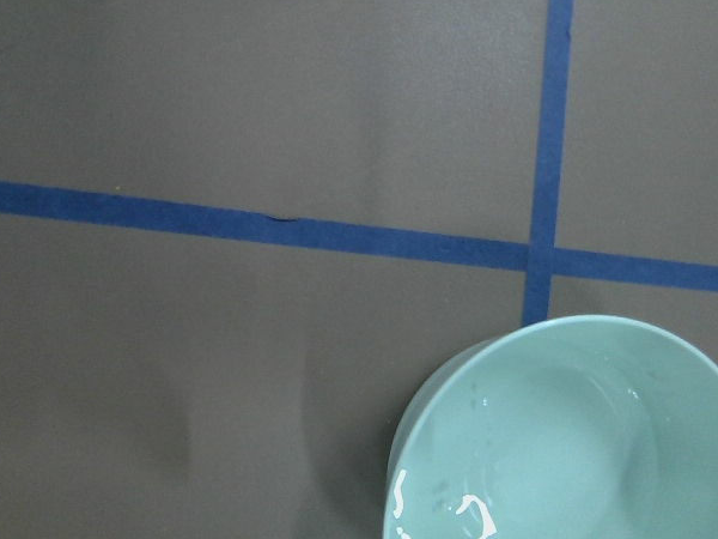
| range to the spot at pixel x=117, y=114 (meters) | 0.178 |
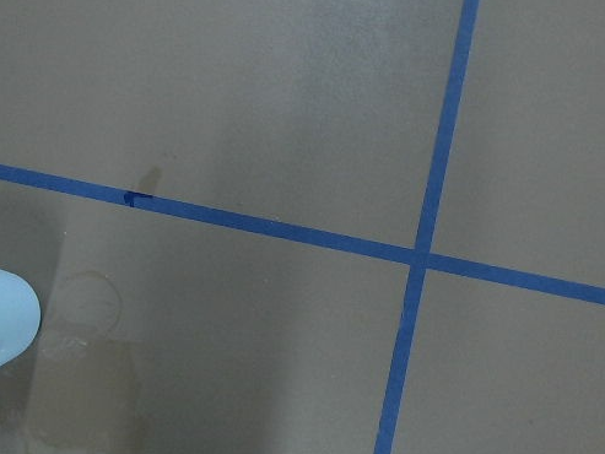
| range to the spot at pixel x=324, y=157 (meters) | 0.361 |
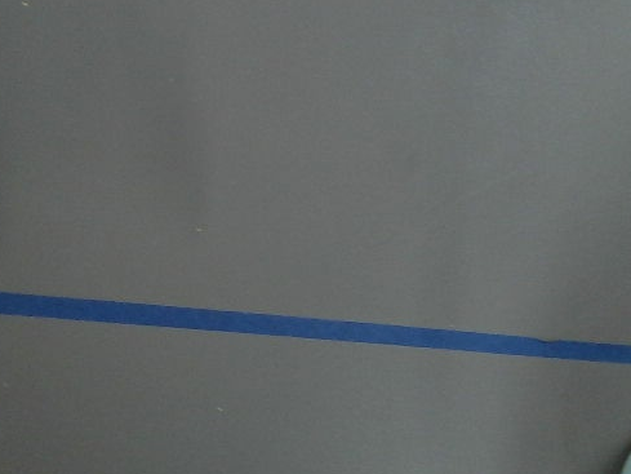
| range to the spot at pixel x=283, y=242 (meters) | 0.295 |
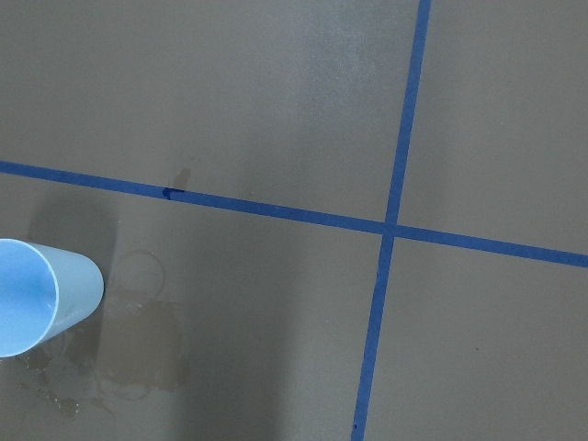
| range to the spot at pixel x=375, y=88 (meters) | 0.357 |
